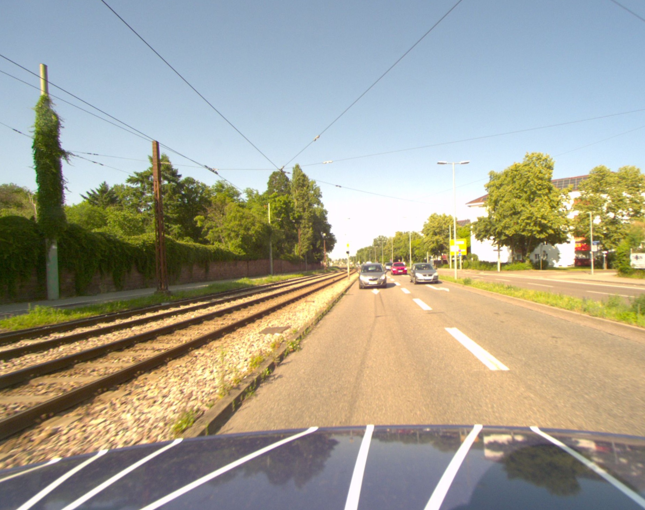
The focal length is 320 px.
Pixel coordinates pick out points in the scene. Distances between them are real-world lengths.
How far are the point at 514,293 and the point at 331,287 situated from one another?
12.5 meters

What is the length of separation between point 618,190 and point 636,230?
1972 cm

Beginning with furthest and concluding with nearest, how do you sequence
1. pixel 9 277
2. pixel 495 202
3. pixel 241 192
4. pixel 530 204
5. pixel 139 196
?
1. pixel 241 192
2. pixel 139 196
3. pixel 495 202
4. pixel 530 204
5. pixel 9 277

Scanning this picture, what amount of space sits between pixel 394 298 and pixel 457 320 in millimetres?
6038

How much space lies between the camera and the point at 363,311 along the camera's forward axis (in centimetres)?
1109

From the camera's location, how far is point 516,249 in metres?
48.5

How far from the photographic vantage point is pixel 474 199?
65.2m

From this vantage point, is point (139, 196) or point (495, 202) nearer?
point (495, 202)

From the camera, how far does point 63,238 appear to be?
54.7ft

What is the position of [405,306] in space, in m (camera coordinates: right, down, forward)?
(3.15, 1.89, 11.33)

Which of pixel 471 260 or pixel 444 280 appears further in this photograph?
pixel 471 260

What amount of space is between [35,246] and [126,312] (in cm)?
637

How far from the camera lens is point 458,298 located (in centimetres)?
1242

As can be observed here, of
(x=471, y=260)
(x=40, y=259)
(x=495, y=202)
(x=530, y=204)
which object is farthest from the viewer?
(x=471, y=260)

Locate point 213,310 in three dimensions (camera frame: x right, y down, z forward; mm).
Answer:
(-4019, 2144, 13060)

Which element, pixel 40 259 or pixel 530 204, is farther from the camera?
pixel 530 204

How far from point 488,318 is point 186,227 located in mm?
55977

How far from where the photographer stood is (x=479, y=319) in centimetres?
811

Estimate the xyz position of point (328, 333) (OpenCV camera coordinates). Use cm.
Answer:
(21, 193, 779)

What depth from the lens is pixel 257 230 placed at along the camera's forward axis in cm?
3831

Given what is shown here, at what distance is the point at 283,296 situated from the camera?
17.6 meters

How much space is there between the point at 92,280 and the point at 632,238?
3679 cm

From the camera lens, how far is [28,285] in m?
15.7
